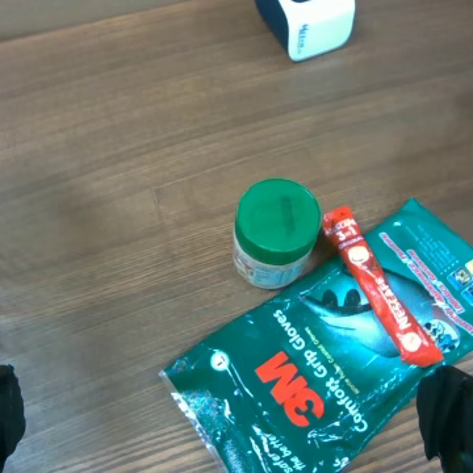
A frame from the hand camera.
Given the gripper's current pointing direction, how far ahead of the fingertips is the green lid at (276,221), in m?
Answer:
Around 0.226 m.
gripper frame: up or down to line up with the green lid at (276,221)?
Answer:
Down.
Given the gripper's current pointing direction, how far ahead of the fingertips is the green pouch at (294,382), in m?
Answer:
Around 0.180 m.
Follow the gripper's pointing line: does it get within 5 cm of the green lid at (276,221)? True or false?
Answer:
False.
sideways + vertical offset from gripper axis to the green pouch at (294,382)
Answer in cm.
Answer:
5.4 cm right and 17.8 cm down.
